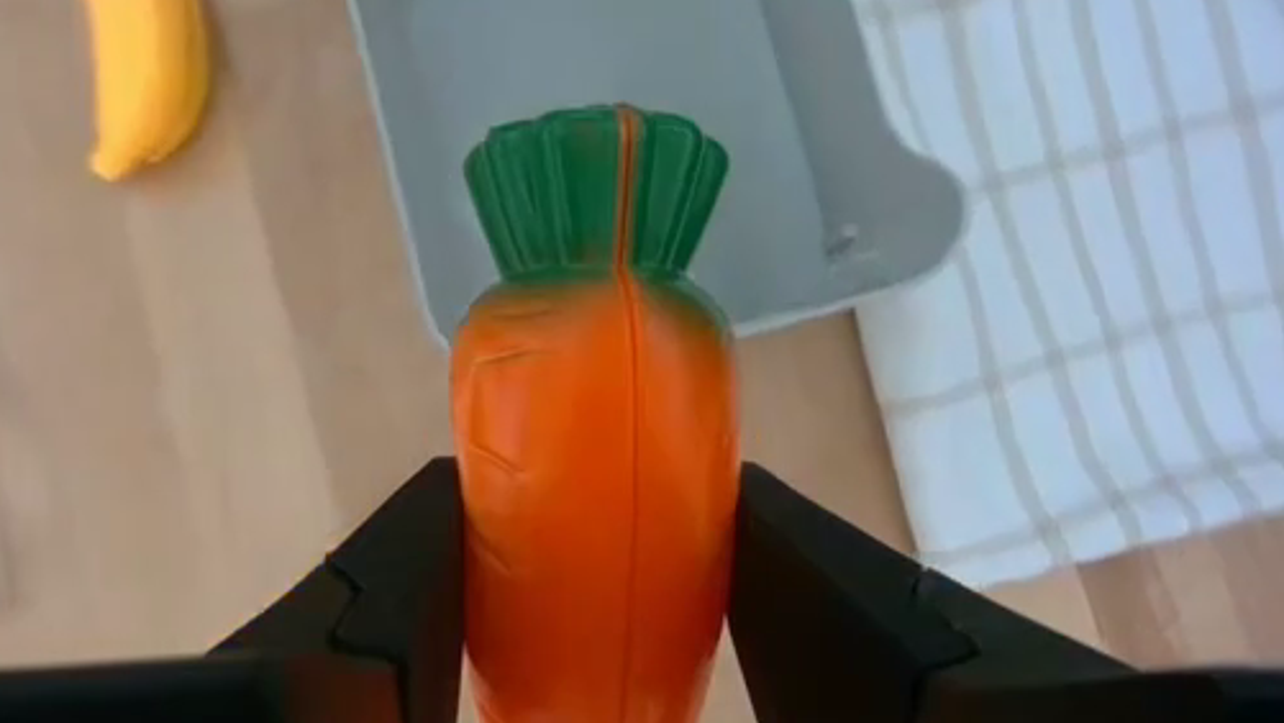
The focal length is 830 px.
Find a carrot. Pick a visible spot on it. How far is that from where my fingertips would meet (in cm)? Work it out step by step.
Where the fingertips would meet: pixel (614, 511), depth ≈ 11.0 cm
Carrot: pixel (590, 357), depth ≈ 8.8 cm
Ahead = object depth - fingertip depth = 8.8 - 11.0 = -2.2 cm
Right of the fingertips ≈ -0.4 cm
Down from the fingertips ≈ -2.0 cm
Total distance = √(ahead² + right² + down²) = √((-2.2)² + (-0.4)² + (-2.0)²) = 3.0 cm
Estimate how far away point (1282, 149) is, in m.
0.262
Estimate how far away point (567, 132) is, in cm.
9.5
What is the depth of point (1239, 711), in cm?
3.6
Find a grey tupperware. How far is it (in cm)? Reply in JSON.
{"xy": [544, 1], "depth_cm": 28.7}
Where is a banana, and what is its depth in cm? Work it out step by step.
Pixel: (147, 14)
Edge pixels: (90, 39), (204, 24)
Size in the image = √((204 - 90)² + (39 - 24)²) = 115 px
Real size ≈ 3.5 cm
Distance = focal length × real size / size in the image = 830 × 3.5 / 115 = 25.3 cm
